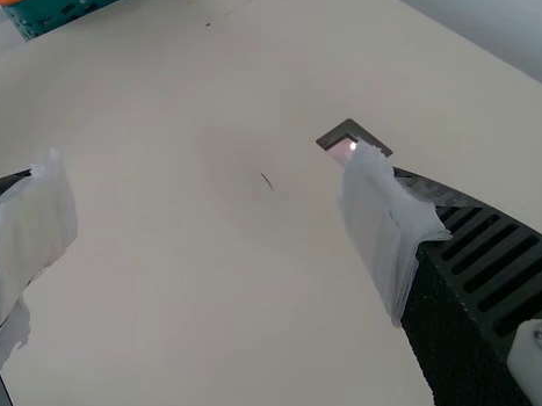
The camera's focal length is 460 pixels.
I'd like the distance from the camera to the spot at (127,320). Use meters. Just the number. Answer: 0.379
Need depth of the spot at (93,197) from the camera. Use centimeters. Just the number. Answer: 44.1
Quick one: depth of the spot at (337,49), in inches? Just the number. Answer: 21.5
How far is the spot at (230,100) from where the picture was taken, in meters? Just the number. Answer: 0.506
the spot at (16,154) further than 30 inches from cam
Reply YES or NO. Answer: NO.
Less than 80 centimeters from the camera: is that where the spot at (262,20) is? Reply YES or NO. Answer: YES.
